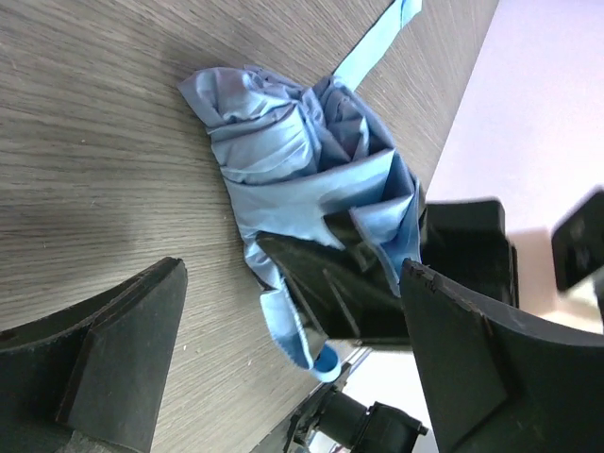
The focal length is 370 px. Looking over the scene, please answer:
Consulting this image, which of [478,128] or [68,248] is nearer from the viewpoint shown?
[68,248]

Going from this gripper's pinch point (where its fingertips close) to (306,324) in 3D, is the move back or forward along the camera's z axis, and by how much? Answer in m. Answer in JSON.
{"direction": "forward", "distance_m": 0.075}

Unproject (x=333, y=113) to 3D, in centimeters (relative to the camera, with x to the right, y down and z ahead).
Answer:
(1.2, -4.6, 14.8)

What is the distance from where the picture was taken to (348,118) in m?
0.146

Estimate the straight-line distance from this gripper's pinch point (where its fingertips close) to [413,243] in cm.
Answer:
5.5

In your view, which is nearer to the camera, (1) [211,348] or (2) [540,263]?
(2) [540,263]

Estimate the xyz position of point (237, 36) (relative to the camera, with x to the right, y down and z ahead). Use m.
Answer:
(-0.029, -0.084, 0.161)

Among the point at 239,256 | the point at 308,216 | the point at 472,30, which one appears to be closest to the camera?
the point at 308,216

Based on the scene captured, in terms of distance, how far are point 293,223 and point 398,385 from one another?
75.7cm

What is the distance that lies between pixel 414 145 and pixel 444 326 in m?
0.428

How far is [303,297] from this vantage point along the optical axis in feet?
0.678

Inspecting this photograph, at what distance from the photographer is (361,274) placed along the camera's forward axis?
180 millimetres

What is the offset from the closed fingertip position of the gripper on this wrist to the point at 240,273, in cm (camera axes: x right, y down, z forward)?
(-3.6, 1.0, 8.2)

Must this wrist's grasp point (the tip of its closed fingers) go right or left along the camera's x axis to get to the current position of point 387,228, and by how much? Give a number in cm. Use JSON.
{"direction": "right", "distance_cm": 3.9}

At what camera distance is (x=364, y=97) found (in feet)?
0.982

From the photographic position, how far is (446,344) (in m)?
0.104

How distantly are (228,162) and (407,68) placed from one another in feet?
0.911

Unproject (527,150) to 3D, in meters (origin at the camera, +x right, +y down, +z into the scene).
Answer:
(0.410, -0.143, 0.672)

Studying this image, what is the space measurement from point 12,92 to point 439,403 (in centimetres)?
15.0

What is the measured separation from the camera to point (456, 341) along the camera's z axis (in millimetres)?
98

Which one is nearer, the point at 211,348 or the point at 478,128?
the point at 211,348

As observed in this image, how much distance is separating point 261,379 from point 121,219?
0.229 m

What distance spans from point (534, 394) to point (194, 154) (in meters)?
0.147

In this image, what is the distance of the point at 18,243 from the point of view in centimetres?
11.4

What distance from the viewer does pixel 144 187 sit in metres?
0.147

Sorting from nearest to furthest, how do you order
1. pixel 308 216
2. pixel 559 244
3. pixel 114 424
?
pixel 114 424, pixel 308 216, pixel 559 244

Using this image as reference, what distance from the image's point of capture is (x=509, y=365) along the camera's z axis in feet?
0.242
